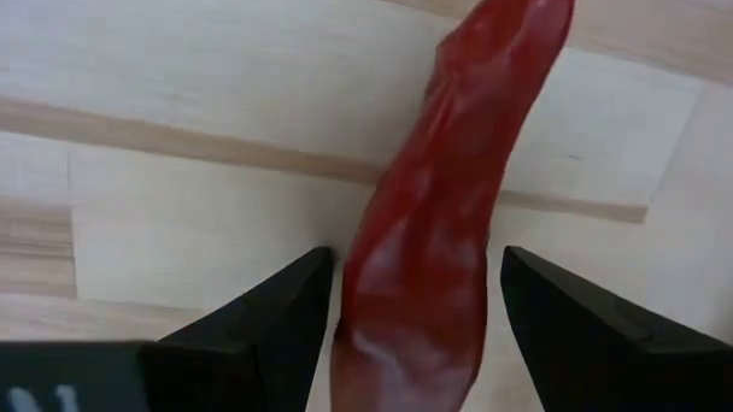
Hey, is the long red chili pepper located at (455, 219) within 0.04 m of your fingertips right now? Yes
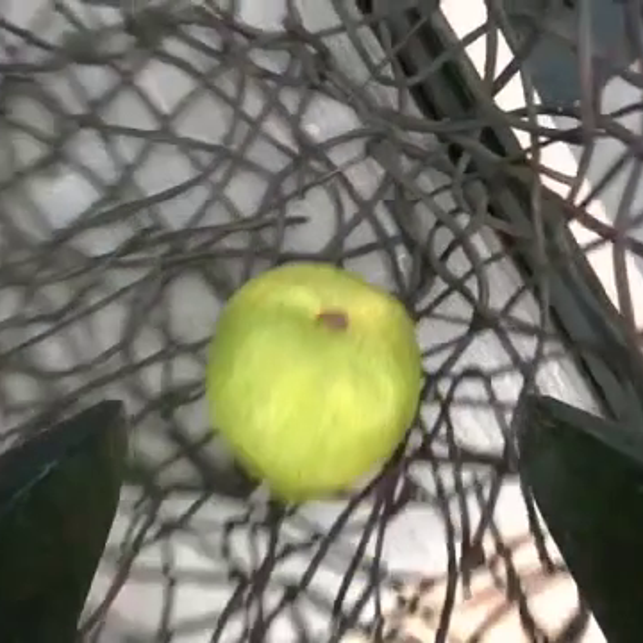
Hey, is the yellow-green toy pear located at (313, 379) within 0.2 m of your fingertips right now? Yes
